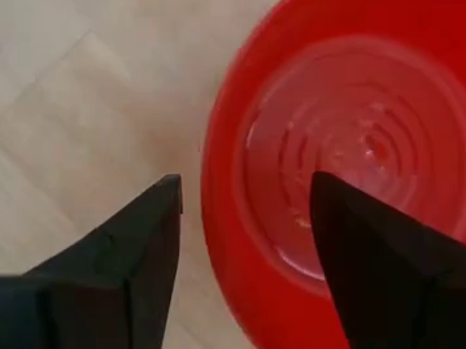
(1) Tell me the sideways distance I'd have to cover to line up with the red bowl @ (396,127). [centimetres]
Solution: 5.3 cm right
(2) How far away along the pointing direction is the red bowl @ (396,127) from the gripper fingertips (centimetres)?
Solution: ~3.3 cm
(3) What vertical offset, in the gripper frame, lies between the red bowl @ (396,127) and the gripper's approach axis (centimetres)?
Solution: 0.4 cm up
